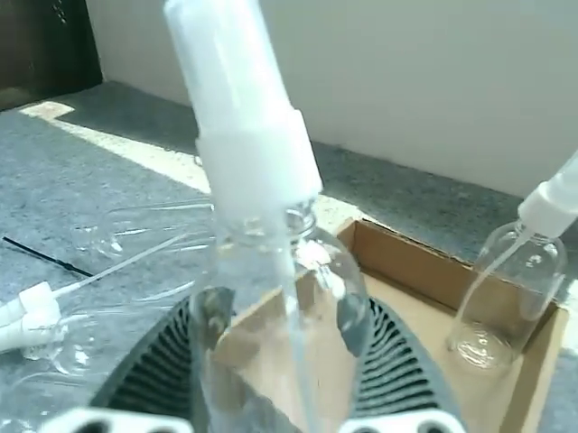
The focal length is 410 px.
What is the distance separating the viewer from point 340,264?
0.331 feet

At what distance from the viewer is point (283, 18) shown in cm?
46.2

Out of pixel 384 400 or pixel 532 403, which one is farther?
pixel 532 403

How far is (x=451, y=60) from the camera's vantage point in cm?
39.2

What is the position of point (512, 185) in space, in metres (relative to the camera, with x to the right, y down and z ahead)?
(0.218, -0.033, 0.419)

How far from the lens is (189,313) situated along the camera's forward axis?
0.104m

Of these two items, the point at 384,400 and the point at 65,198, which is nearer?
the point at 384,400

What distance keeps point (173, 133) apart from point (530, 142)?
410 mm

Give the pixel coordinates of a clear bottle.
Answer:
(272, 362)

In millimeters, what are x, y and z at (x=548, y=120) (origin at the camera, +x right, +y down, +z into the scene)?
(227, -88, 373)

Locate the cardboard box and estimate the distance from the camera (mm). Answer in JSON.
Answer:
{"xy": [424, 265], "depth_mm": 285}

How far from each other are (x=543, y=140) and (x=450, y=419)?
0.385 m

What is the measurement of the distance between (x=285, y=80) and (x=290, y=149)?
1.425 feet

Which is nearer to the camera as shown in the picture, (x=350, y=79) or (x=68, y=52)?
(x=350, y=79)

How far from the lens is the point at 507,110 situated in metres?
0.388

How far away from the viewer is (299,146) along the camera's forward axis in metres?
0.094

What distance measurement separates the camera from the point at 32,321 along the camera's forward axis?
252 millimetres

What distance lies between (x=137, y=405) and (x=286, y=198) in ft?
0.169

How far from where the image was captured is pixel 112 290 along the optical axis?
30.0 cm
